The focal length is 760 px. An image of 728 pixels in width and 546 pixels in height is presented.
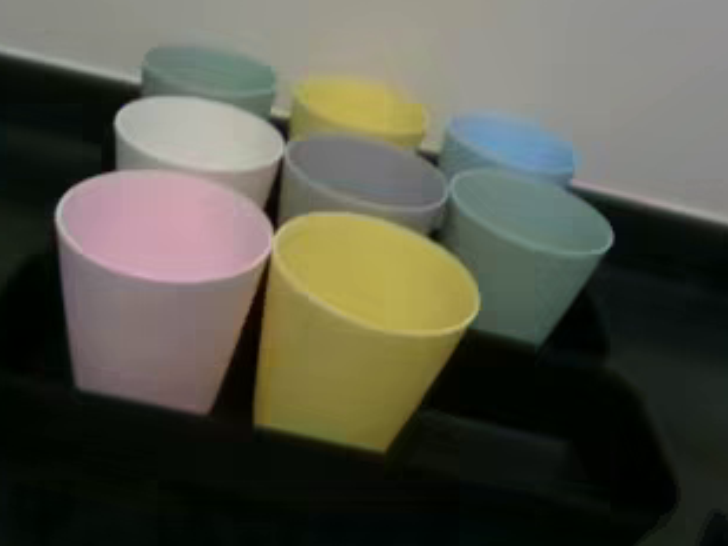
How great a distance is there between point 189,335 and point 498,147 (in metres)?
0.288

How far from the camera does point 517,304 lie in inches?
14.58

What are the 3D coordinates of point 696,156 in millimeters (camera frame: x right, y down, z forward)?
(233, -82, 565)

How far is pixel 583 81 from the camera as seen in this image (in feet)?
1.764

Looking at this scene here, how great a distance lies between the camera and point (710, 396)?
447 mm

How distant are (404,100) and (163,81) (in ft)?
0.554

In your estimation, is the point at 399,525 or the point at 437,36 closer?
the point at 399,525

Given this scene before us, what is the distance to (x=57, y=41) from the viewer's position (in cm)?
52.2

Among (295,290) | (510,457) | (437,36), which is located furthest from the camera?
(437,36)

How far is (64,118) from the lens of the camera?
516 millimetres

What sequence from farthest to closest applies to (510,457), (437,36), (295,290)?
(437,36) → (510,457) → (295,290)

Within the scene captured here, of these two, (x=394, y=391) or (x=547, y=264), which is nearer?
(x=394, y=391)

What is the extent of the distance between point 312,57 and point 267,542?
0.352 m

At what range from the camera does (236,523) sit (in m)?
0.280

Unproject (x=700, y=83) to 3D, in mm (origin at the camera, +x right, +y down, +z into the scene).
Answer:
(225, -127, 539)

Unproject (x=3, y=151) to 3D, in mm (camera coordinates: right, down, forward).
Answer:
(-237, -80, 483)

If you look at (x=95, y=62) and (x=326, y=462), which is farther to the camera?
(x=95, y=62)

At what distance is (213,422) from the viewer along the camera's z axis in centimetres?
26.9

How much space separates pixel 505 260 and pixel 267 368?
13.0 cm

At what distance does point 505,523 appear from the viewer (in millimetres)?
293

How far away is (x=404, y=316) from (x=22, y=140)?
324 millimetres

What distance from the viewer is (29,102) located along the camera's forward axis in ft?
1.676

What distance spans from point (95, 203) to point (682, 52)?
0.413m
